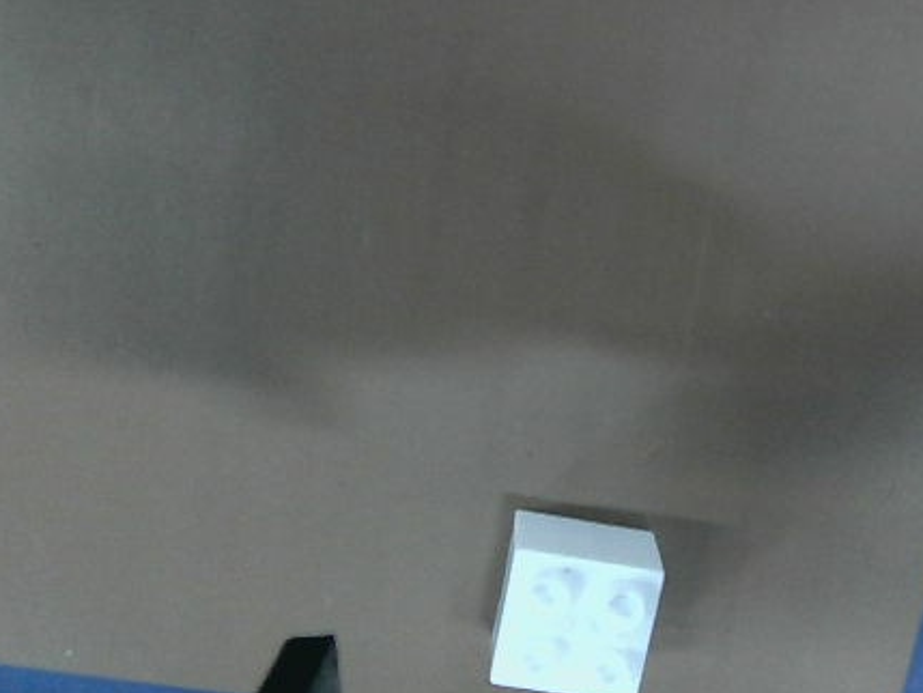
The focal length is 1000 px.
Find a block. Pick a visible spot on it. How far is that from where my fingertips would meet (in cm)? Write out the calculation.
Where the fingertips would meet: pixel (644, 649), depth ≈ 16.0 cm
Block: pixel (584, 580), depth ≈ 20.8 cm
Ahead = object depth - fingertip depth = 20.8 - 16.0 = 4.8 cm
Right of the fingertips ≈ -0.9 cm
Down from the fingertips ≈ 0.3 cm
Total distance = √(ahead² + right² + down²) = √(4.8² + (-0.9)² + 0.3²) = 4.9 cm
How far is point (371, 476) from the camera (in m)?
0.219
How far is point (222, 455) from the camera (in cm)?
21.6
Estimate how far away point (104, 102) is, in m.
0.198
